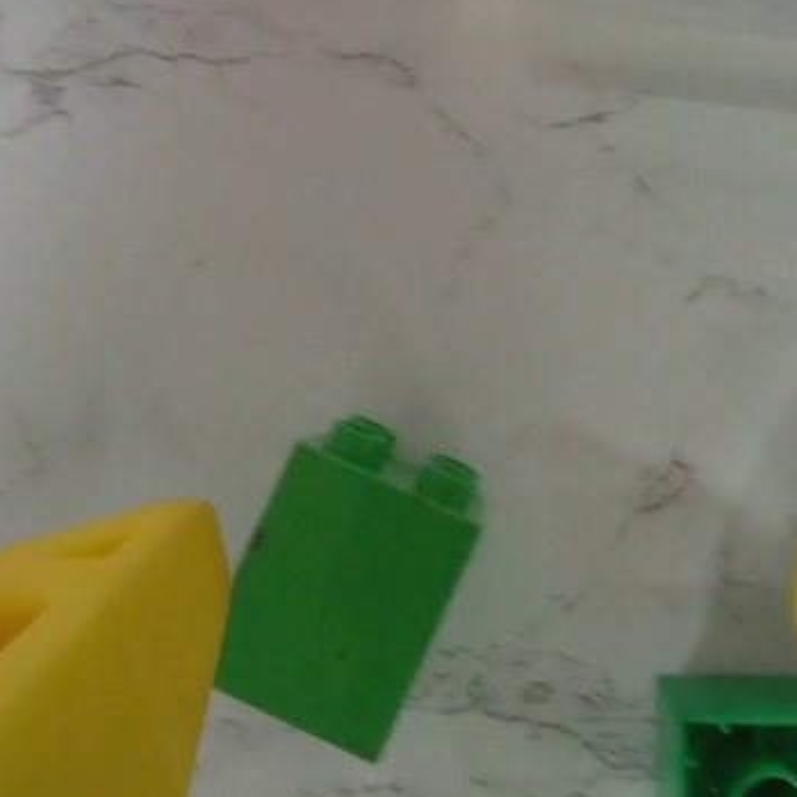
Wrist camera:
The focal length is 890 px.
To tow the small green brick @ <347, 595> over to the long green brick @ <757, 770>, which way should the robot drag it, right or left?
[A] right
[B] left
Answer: A
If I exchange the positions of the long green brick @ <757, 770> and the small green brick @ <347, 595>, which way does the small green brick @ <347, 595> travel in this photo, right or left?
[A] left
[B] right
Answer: B
